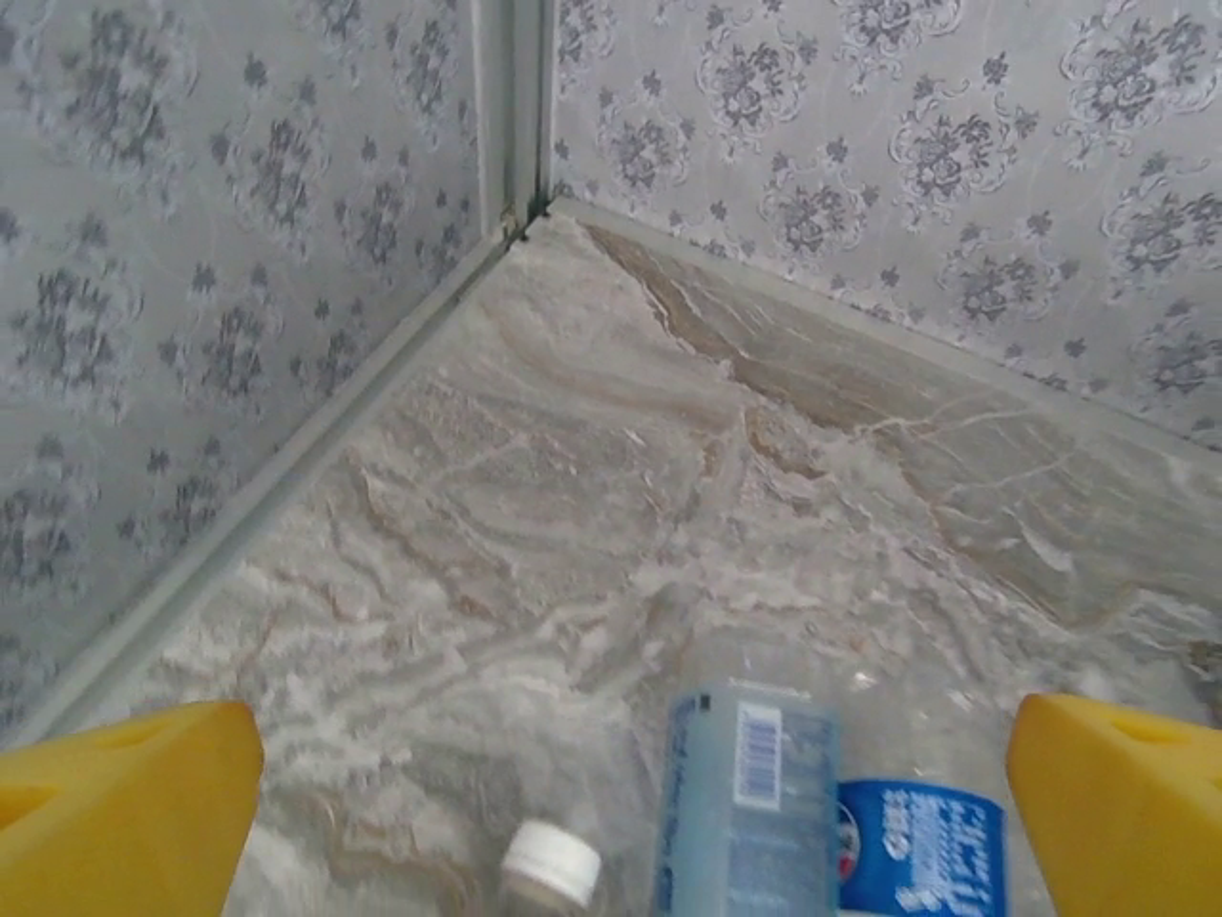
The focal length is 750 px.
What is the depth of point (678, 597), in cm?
33.9
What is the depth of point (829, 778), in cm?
24.6
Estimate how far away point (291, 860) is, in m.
0.26
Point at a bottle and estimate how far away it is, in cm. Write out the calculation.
Location: (749, 788)
Opposite edges: (667, 774), (835, 774)
Span in the image = 835 − 667 = 168 px
True span ≈ 5.5 cm
Distance from the camera = focal length × true span ÷ span in the image = 750 × 5.5 ÷ 168 = 24.6 cm
